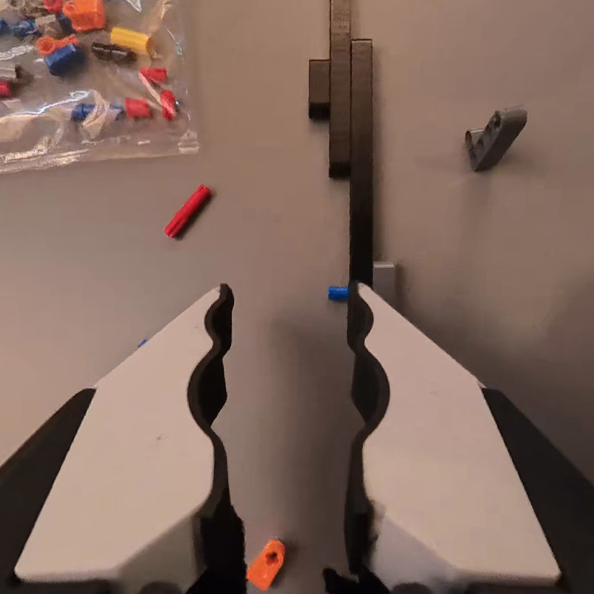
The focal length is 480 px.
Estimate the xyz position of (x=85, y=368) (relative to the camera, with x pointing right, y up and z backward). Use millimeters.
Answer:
(-80, -28, -177)

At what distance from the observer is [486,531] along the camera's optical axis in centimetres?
6.4

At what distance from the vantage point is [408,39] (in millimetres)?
200

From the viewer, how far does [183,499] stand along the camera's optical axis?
0.069 meters

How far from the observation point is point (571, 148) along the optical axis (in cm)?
18.6

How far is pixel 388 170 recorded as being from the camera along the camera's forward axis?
188mm

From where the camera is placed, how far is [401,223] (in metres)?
0.183

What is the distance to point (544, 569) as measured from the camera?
6.0cm

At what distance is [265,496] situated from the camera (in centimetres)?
16.4

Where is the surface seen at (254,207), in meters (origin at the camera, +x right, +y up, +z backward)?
(-0.016, 0.033, -0.188)

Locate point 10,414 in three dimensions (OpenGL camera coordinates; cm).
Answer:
(-10.8, -4.5, -17.4)

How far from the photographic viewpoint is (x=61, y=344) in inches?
7.07
